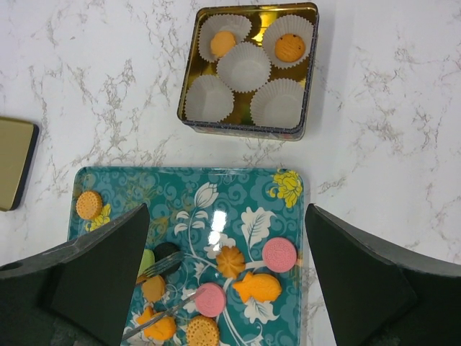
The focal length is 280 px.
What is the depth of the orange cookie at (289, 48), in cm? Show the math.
True size ~ 4.1 cm
Edge pixels: (275, 48), (305, 48)
Size in the image = 305 - 275 = 30 px
Distance = focal length * true size / size in the image = 280 * 4.1 / 30 = 38.3 cm
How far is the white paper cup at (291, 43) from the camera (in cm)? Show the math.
True size ~ 6.5 cm
Edge pixels: (277, 19), (302, 60)
Size in the image = sqrt((302 - 277)**2 + (60 - 19)**2) = 48 px
Distance = focal length * true size / size in the image = 280 * 6.5 / 48 = 37.9 cm
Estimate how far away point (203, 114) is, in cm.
42.6
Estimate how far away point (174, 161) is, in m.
0.44
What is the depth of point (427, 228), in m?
0.33
